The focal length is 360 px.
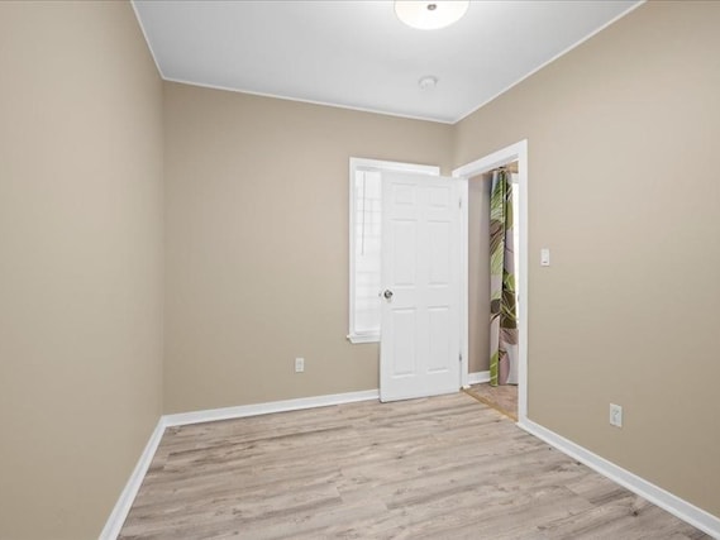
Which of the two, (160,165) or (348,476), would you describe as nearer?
(348,476)

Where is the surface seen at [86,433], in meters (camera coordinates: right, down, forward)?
(-1.06, 0.63, 1.47)

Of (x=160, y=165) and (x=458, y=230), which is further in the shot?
(x=458, y=230)

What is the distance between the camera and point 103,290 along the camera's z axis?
163 cm

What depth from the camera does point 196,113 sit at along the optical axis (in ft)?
9.78

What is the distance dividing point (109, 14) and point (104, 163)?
2.29 feet

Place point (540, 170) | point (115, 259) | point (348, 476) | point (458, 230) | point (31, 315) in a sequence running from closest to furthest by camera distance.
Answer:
point (31, 315)
point (115, 259)
point (348, 476)
point (540, 170)
point (458, 230)

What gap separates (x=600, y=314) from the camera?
2188mm

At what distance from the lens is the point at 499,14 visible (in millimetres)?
2062

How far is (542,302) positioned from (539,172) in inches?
37.9

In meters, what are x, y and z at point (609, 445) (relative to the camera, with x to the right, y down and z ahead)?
(1.50, 1.05, 2.11)

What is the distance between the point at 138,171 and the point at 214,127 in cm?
100

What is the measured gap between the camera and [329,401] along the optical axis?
3.30m

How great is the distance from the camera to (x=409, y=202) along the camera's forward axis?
3414mm

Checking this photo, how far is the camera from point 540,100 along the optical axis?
8.55ft

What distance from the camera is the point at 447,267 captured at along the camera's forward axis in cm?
355

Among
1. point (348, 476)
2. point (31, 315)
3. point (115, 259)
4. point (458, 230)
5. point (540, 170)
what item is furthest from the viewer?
point (458, 230)

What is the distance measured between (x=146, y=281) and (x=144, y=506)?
49.5 inches

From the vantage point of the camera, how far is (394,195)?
336 cm

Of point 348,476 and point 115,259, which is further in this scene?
point 348,476

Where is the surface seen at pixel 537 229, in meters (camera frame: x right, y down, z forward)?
(1.33, -0.30, 2.66)

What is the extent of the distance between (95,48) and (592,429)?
3258 millimetres

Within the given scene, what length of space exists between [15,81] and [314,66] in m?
2.04
